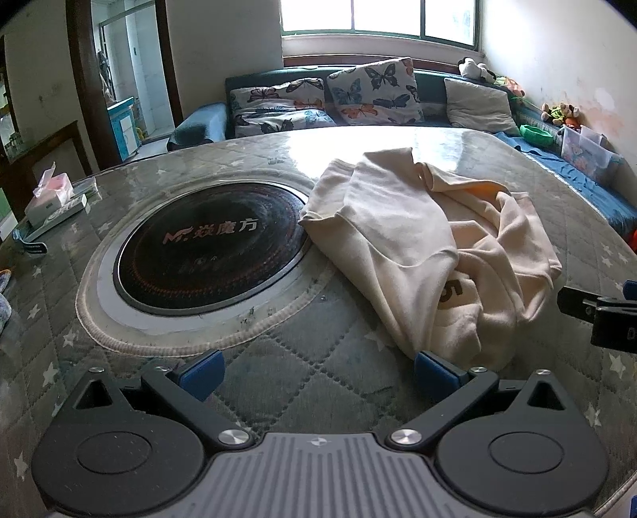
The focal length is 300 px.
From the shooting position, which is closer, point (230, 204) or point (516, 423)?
point (516, 423)

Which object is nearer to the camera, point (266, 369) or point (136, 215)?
point (266, 369)

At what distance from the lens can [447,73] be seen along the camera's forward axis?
180.4 centimetres

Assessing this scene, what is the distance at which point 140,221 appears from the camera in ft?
1.108

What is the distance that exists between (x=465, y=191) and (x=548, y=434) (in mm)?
319

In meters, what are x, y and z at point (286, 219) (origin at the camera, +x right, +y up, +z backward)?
(-0.037, 0.067, -0.317)

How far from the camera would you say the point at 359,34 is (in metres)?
1.922

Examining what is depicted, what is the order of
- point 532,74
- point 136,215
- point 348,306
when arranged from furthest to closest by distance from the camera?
point 532,74 → point 136,215 → point 348,306

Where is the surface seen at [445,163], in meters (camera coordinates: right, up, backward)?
(0.204, 0.191, -0.420)

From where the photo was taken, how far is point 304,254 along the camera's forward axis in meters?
0.271

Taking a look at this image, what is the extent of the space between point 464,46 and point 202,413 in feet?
11.314

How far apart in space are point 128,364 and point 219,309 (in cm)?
8.9

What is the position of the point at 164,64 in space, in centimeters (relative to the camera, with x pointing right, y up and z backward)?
(-108.9, 151.9, -143.0)

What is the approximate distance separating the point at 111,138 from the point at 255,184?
2.500m

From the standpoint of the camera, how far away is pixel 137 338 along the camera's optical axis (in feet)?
0.671

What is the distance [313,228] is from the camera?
0.268 m

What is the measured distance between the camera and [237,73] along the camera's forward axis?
160.3 centimetres

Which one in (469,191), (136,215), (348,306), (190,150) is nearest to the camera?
(348,306)

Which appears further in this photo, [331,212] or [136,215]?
[136,215]

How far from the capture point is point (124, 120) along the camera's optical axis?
2.353m

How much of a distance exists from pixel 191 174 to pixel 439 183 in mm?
370

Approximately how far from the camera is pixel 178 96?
1.627 m

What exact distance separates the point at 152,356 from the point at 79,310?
12.5cm
